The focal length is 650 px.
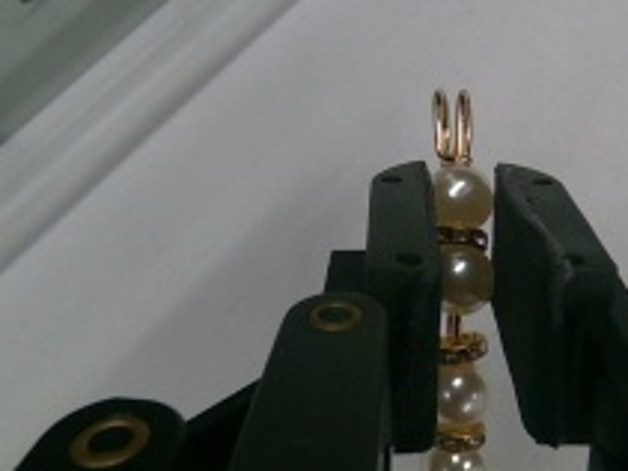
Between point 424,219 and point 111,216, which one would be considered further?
point 111,216

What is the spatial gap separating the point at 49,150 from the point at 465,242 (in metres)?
0.110

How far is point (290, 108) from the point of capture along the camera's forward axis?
16.5 centimetres

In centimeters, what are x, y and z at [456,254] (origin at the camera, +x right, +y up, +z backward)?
(2.4, -0.3, -10.4)

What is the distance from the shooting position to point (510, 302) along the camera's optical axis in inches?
3.72

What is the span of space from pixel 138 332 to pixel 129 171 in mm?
39

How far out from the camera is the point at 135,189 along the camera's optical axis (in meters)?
0.165

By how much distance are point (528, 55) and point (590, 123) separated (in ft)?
0.080

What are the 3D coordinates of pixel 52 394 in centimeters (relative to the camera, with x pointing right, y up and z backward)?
(-5.8, -3.6, -15.8)

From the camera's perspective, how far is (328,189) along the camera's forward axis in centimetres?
16.1

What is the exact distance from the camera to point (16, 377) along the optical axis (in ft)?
0.522

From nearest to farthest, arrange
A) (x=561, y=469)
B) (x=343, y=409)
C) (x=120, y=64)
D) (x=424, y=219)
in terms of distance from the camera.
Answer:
(x=343, y=409)
(x=424, y=219)
(x=561, y=469)
(x=120, y=64)

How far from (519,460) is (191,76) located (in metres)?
0.123

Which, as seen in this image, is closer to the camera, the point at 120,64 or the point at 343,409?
the point at 343,409

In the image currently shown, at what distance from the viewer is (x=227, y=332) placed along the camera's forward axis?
0.515 feet

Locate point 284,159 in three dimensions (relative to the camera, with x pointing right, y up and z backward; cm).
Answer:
(-0.7, 1.9, -16.4)

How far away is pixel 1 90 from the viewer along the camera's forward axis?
16.5 cm

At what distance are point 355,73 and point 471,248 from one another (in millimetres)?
75

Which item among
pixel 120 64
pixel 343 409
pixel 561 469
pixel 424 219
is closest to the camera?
pixel 343 409

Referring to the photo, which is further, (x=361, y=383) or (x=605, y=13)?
(x=605, y=13)

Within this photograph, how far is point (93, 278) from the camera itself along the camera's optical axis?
162mm

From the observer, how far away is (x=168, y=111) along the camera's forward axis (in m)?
0.168

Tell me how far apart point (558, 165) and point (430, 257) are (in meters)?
0.090
